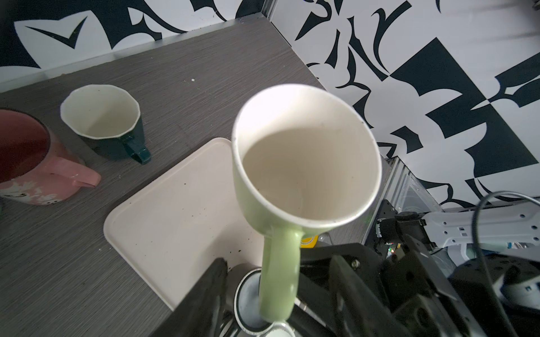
Query: If a vertical line is drawn on the image halfway between the handle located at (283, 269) and the dark green mug located at (100, 111), is the dark green mug located at (100, 111) to its right or left?
Result: Left.
Query: Pick the item nearer the photo's right edge: the dark green mug located at (100, 111) or the handle?
Result: The handle.
Query: Swiping the pink mug located at (60, 174) toward the gripper: right or left, from the camera's view?
Result: Right.
Query: Swinging the camera left or right: which one points it more at the pink mug located at (60, 174)?
Result: Left.
Query: A rope from the camera is just long enough to reach the dark green mug located at (100, 111). Would it reach the handle too?
Result: Yes.
